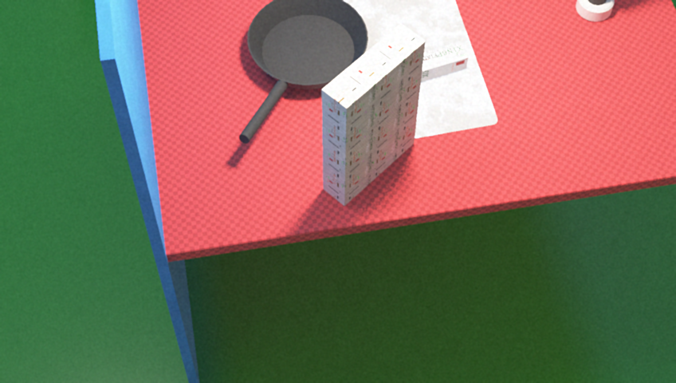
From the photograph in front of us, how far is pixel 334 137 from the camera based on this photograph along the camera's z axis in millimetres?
1910

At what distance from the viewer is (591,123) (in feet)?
7.12

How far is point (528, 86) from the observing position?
2216 mm

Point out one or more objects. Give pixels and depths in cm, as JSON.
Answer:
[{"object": "box", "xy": [371, 113], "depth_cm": 189.8}]

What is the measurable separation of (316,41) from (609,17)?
1.998ft

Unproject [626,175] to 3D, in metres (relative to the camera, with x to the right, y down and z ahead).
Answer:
(0.543, -0.029, 2.104)

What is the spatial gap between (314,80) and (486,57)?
35.1 cm

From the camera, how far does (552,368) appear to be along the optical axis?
2565 millimetres

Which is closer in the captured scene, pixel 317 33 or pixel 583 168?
pixel 583 168

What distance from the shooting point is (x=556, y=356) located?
2581 millimetres

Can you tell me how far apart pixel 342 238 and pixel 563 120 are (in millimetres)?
758

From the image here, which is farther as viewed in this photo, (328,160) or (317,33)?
(317,33)

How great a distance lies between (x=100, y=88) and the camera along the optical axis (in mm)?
2986

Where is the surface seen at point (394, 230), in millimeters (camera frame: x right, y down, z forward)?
(140, 95, 2758)

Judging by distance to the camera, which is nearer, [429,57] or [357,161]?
[357,161]

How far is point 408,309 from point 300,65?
710 mm

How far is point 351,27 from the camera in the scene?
227.1 cm

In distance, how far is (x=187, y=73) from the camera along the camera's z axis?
2229mm
